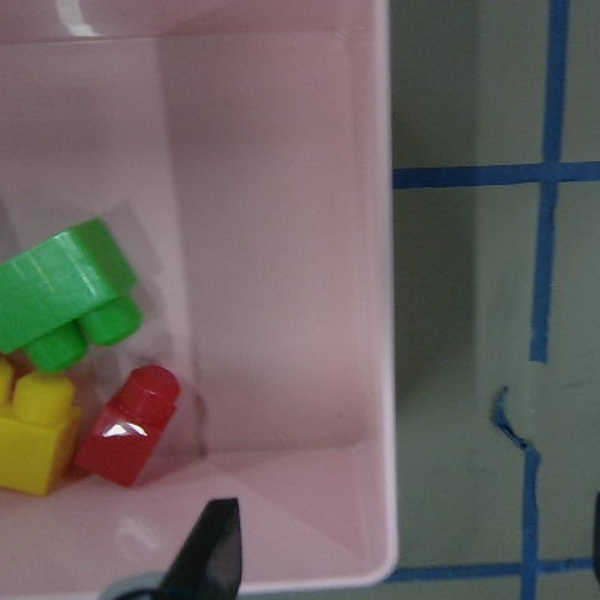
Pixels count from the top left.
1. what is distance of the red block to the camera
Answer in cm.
29.3 centimeters
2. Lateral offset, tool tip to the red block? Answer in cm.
left 13.6 centimeters
